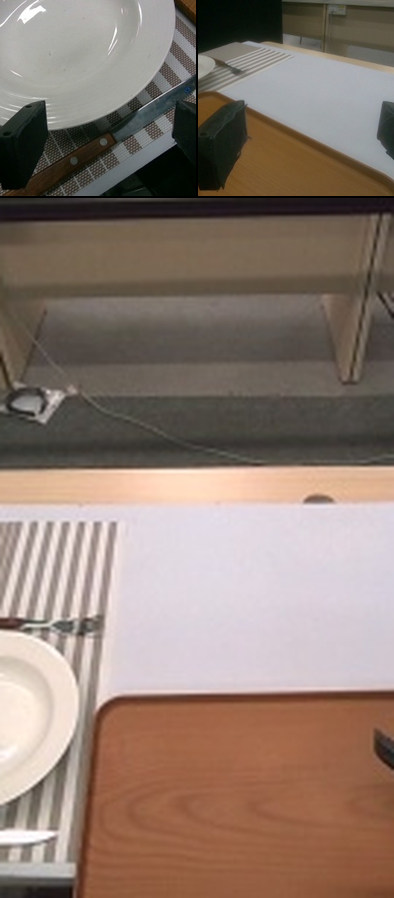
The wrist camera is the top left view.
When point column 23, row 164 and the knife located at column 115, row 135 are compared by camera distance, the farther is the knife located at column 115, row 135.
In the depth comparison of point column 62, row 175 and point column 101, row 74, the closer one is point column 62, row 175.
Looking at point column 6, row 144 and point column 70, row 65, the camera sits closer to point column 6, row 144.
